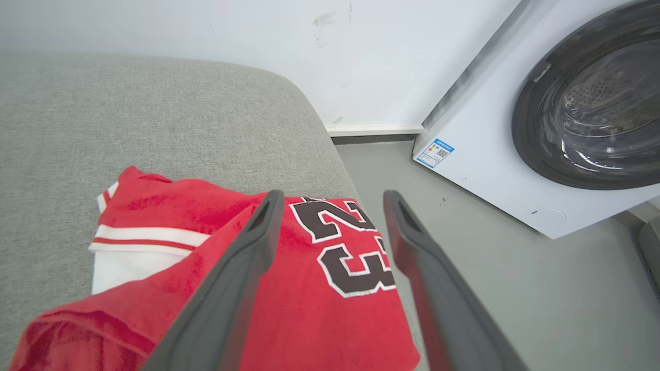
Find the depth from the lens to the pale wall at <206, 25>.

Approximately 418 millimetres

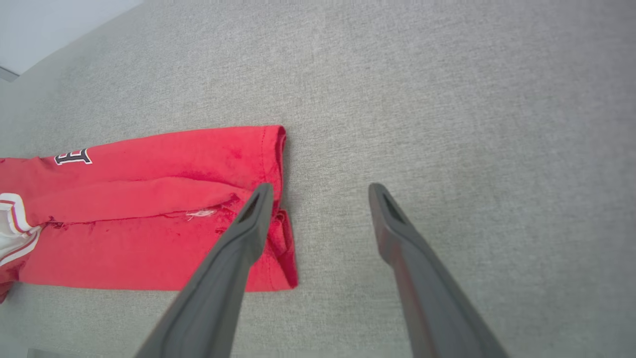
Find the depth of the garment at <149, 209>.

Approximately 210 millimetres

